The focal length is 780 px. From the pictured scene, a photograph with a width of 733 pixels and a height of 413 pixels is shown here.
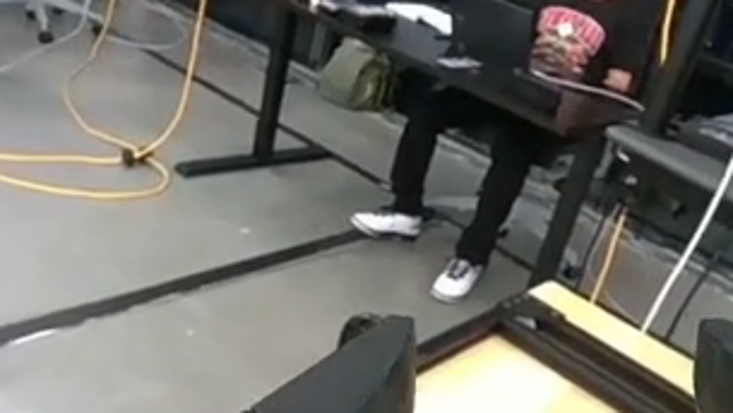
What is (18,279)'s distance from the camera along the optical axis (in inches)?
89.83

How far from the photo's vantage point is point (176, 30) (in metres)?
4.911

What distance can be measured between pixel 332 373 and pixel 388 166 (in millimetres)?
3612

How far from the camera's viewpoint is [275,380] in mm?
2107

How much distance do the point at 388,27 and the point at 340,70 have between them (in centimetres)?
183.0

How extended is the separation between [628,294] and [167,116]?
85.13 inches

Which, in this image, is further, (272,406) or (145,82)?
(145,82)

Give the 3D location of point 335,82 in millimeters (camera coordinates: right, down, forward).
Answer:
(-155, -684, 4383)

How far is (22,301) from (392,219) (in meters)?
1.297

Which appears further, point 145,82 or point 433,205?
point 145,82

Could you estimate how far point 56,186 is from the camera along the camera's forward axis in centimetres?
282.4

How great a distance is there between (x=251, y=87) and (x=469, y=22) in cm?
204.7

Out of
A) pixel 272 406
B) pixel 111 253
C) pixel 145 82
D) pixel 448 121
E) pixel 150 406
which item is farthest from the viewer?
pixel 145 82

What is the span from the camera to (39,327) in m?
2.116

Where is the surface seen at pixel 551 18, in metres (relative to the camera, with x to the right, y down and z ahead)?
(0.656, -0.666, 2.684)

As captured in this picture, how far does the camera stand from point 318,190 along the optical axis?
129.33 inches

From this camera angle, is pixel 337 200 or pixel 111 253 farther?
pixel 337 200

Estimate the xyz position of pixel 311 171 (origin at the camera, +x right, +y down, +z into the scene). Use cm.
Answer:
(-22.5, -15.1, 346.0)

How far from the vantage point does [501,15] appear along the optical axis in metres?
2.357

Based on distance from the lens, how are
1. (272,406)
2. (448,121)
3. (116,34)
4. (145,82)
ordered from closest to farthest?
1. (272,406)
2. (448,121)
3. (145,82)
4. (116,34)

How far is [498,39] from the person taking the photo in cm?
236.0

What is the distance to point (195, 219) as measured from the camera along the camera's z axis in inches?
111.43

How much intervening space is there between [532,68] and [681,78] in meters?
1.127
